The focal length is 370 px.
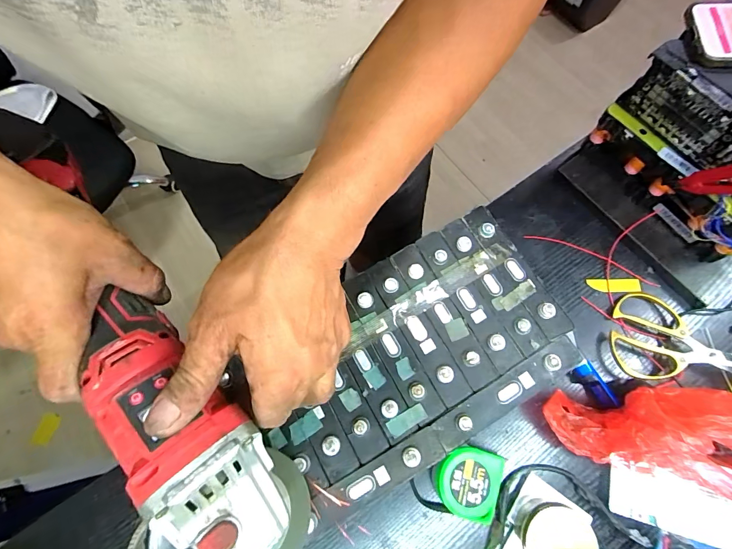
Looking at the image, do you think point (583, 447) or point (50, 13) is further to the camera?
point (583, 447)

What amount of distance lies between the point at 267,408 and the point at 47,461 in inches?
49.34

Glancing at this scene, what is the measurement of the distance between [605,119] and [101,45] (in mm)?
481

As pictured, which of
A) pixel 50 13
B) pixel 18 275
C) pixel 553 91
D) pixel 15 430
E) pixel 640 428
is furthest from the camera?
pixel 553 91

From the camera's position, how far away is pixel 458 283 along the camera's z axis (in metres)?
0.35

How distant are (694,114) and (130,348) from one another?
54.7 centimetres

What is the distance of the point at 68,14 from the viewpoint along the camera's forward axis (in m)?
0.19

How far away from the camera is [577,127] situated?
1515 millimetres

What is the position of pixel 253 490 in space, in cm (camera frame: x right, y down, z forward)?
(-7.1, 13.8, 24.5)

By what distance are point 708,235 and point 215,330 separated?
1.637 ft

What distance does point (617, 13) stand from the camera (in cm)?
163.7

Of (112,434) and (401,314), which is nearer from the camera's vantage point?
(112,434)

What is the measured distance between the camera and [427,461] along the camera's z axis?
307 millimetres

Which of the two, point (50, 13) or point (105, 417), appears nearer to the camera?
point (50, 13)

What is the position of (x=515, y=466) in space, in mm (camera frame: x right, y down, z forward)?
(161, 205, 388)

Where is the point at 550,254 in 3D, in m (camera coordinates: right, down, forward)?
(0.235, -0.026, 0.456)

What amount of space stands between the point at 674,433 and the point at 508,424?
0.515 feet

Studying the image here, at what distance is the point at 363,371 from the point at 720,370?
41.0 centimetres

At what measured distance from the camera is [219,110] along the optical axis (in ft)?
0.86

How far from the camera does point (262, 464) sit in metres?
0.26

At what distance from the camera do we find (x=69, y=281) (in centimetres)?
24.2

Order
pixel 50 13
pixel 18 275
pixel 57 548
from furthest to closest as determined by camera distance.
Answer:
pixel 57 548 → pixel 18 275 → pixel 50 13

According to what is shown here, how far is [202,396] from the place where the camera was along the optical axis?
22.5 centimetres
